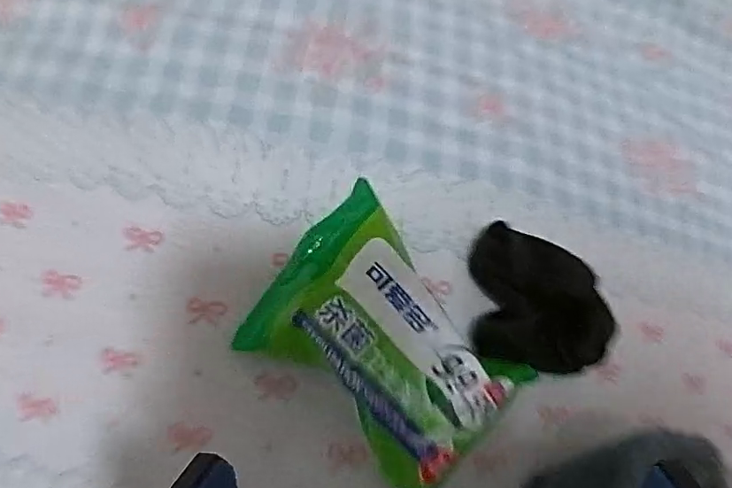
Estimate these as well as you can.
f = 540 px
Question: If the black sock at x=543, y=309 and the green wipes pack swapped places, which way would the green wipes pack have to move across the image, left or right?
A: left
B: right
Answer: B

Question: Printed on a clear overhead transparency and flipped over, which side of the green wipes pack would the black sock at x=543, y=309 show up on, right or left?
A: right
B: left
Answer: B

